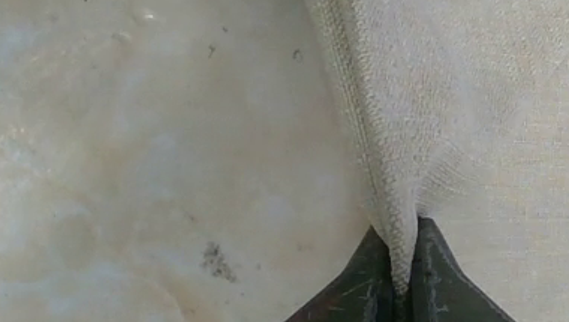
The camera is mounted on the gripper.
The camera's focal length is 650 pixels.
[request] Camera-to-point at (318,6) range? A rough figure will do.
[reply] 17 centimetres
[request] The point at (316,126) from the point at (376,84), distance? A rough figure will do.
[reply] 2 centimetres
[request] Please report the distance between the lens and the point at (306,161). A rough figure will do.
[reply] 18 centimetres
[request] Roughly how far is the point at (318,6) from the point at (554,95) in the actual scene? A rough figure will do.
[reply] 8 centimetres
[request] Quick one: depth of the point at (343,23)? A rough figure will do.
[reply] 17 centimetres
